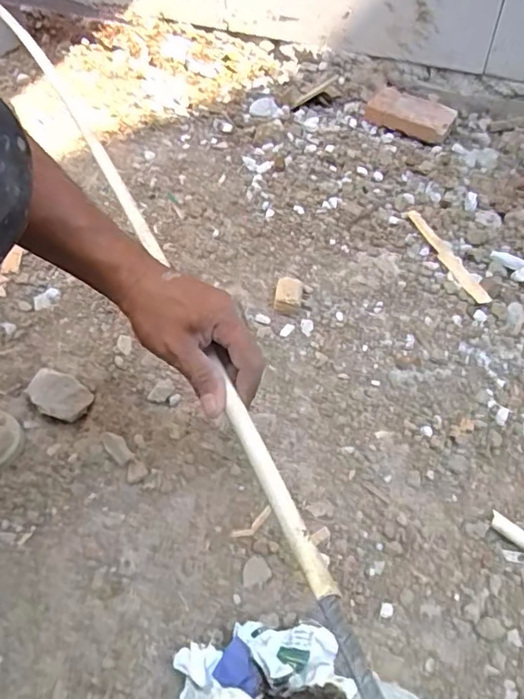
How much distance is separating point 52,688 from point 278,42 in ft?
4.217

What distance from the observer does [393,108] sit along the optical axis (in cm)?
101.5

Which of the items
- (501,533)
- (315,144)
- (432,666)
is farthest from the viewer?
(315,144)

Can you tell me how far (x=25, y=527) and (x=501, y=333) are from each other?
604 mm

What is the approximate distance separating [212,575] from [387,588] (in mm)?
167

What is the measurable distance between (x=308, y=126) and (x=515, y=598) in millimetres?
874

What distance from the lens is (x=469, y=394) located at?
2.191 feet

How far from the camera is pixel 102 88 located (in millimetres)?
1200

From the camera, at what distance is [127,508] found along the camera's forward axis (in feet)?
1.946

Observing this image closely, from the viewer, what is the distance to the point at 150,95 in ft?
3.787

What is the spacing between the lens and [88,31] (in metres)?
1.341

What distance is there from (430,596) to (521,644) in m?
0.088

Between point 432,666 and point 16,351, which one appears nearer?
point 432,666

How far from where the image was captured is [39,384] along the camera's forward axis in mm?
659

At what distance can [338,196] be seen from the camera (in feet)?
2.955

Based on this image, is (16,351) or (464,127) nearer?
(16,351)

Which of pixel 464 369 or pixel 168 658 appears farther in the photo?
pixel 464 369

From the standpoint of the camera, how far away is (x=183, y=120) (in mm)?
1093

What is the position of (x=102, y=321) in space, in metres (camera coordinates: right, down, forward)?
(-0.213, -0.041, 0.751)

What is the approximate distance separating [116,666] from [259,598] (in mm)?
131

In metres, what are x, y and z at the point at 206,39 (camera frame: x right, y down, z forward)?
(-0.138, -0.778, 1.322)

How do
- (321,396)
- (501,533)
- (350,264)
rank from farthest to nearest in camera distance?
(350,264) > (321,396) > (501,533)

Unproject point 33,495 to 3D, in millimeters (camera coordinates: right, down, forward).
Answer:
(-230, 144, 589)
